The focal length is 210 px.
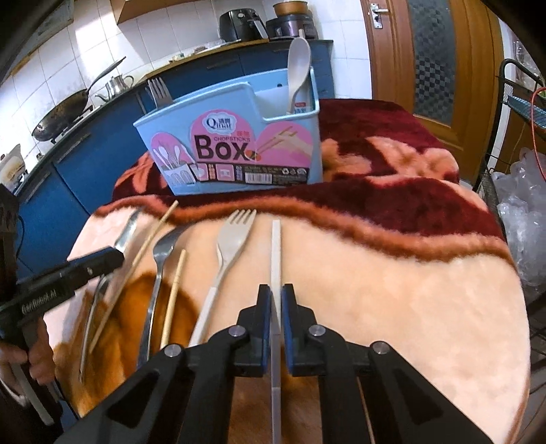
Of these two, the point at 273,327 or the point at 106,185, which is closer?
the point at 273,327

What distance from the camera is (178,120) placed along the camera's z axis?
0.154m

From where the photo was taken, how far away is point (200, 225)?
0.611ft

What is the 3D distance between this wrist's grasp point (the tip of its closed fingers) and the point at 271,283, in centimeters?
0.8

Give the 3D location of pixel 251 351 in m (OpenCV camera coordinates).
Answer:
(-0.008, 0.043, 0.069)

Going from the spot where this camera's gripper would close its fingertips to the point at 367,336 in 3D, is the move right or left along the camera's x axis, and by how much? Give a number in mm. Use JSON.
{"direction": "right", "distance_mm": 51}

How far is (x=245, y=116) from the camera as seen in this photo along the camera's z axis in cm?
14.8

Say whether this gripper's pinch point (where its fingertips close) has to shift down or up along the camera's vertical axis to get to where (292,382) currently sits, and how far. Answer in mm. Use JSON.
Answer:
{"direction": "down", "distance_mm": 41}

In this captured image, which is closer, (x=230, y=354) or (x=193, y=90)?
(x=230, y=354)

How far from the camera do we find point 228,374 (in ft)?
0.185

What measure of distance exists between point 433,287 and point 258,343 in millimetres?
115

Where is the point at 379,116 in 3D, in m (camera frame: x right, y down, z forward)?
(0.179, -0.204, 0.280)

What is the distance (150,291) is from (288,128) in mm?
177

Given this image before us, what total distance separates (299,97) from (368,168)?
10.9 cm

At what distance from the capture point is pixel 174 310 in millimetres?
135

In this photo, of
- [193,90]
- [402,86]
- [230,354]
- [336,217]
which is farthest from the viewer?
[402,86]

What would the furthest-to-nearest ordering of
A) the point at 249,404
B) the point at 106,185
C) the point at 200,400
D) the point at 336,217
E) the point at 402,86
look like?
1. the point at 402,86
2. the point at 106,185
3. the point at 336,217
4. the point at 249,404
5. the point at 200,400

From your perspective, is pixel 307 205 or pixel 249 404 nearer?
pixel 249 404

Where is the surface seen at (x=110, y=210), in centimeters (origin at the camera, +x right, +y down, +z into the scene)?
(-26.5, -4.3, 26.2)

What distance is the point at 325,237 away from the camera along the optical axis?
5.90 inches

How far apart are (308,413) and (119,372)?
0.141 meters

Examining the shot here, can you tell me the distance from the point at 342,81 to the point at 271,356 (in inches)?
62.54

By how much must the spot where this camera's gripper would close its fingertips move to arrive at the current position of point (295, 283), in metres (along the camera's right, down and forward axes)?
(0.013, -0.007, 0.002)

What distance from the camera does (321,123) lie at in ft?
0.933

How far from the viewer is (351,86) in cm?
108.6

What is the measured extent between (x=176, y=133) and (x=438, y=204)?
250 millimetres

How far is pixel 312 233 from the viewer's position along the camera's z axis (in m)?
0.154
